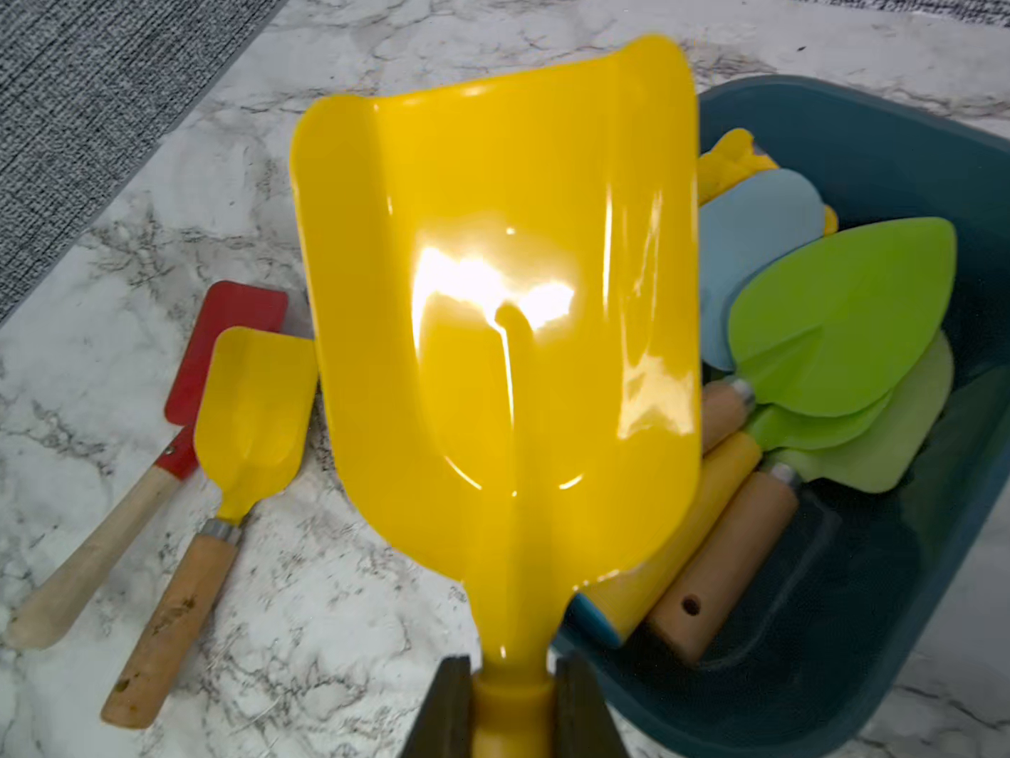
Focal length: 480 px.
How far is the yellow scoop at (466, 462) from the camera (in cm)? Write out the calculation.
Physical size ≈ 7.7 cm
Endpoints: (342, 481), (697, 429)
Apparent size = √((697 − 342)² + (481 − 429)²) = 359 px
Depth = focal length × physical size ÷ apparent size = 480 × 7.7 ÷ 359 = 10.3 cm
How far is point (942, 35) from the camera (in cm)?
29.7
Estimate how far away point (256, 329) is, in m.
0.277
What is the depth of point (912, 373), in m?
0.201
